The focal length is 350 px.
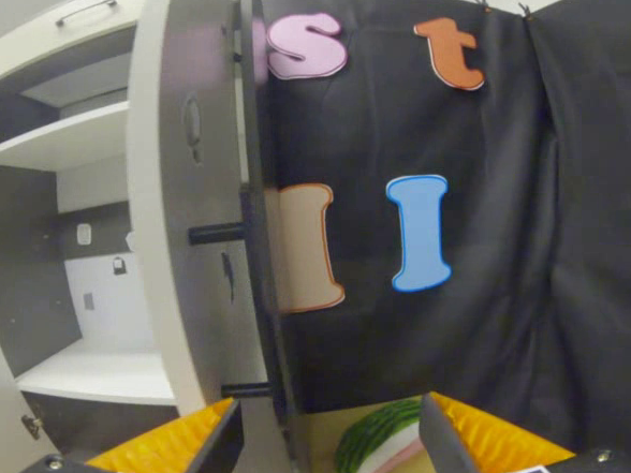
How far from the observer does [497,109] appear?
2.370 ft

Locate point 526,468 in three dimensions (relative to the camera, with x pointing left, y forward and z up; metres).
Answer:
(-0.065, 0.066, -0.079)

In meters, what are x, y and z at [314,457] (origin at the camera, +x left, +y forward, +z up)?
(0.005, 0.597, -0.538)

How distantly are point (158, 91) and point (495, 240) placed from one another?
796 millimetres

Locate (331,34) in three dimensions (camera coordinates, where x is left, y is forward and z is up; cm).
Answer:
(-3.3, 70.2, 56.1)

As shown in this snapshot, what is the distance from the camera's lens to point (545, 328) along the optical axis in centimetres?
76.1

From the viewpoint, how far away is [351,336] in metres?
0.760

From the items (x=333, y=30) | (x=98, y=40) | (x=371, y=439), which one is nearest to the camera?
(x=98, y=40)

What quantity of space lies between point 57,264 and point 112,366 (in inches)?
12.03

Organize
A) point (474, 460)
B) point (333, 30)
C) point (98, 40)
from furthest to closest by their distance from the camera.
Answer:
point (333, 30), point (98, 40), point (474, 460)

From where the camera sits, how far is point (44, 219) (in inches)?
22.27

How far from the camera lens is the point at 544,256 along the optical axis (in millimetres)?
736

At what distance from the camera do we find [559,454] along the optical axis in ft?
0.225

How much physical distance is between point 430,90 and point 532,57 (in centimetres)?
38.7

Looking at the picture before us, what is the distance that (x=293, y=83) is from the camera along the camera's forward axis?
0.710m

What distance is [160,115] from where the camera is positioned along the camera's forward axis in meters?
0.121

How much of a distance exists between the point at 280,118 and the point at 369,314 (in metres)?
0.540

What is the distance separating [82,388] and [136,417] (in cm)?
29.4

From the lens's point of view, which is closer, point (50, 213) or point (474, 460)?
point (474, 460)

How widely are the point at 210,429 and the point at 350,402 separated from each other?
2.563 feet

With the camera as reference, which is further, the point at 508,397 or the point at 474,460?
the point at 508,397

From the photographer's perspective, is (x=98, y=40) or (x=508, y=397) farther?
(x=508, y=397)

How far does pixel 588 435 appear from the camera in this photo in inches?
22.41
